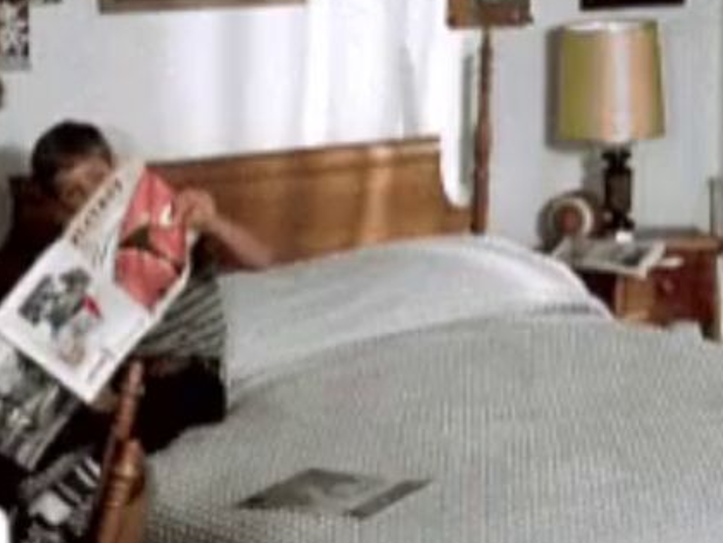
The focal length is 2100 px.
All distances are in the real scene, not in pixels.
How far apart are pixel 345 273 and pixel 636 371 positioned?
2.14ft

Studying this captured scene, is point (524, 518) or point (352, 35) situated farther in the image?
point (352, 35)

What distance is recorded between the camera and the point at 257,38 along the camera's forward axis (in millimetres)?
4796

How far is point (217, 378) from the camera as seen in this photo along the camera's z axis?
397 cm

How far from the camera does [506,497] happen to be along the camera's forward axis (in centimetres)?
342

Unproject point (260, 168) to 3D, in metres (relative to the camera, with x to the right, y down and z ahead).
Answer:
(-0.23, -0.23, 4.75)

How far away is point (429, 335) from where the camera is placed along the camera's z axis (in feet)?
14.2

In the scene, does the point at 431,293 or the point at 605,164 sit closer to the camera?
the point at 431,293

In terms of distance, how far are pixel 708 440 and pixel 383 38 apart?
162 cm

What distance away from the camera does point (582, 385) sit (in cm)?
408

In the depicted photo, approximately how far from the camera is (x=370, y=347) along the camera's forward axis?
4244mm

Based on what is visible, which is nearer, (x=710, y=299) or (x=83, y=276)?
(x=83, y=276)

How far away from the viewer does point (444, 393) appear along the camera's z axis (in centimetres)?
399

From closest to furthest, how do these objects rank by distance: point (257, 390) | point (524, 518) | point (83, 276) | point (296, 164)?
point (83, 276)
point (524, 518)
point (257, 390)
point (296, 164)

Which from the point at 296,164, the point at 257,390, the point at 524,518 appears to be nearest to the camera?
the point at 524,518

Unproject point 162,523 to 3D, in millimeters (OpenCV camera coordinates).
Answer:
(-327, 414, 3489)

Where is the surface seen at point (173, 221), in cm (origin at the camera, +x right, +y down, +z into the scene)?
(-24, -6, 274)

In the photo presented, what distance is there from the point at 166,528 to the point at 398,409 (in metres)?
0.60

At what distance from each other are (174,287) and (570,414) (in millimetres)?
1379

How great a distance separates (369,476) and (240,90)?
1.47 metres

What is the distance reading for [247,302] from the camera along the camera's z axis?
4.23m

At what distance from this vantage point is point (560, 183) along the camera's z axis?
17.7ft

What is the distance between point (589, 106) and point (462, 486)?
1.85 metres
